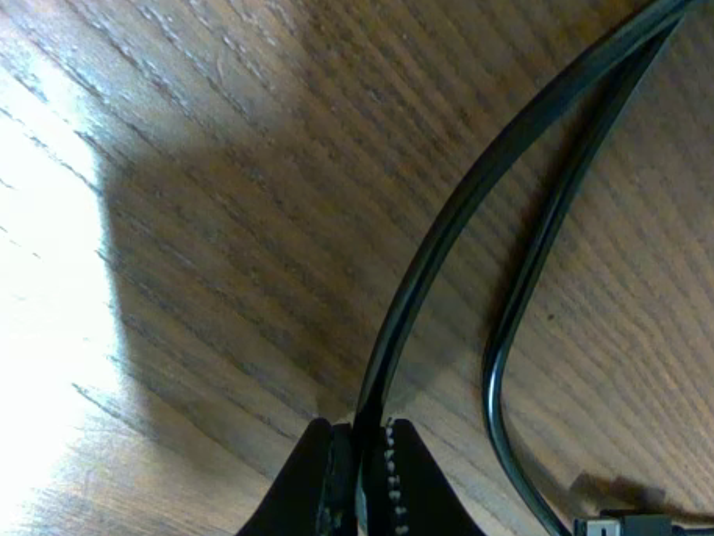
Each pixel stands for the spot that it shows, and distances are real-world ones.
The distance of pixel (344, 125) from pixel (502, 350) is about 55 mm.
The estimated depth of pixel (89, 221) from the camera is 78 mm.
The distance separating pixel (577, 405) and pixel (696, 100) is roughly 68 mm.
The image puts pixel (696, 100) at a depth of 91 mm.
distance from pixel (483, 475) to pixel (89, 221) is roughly 100 mm
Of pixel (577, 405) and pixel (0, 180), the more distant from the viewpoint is pixel (577, 405).
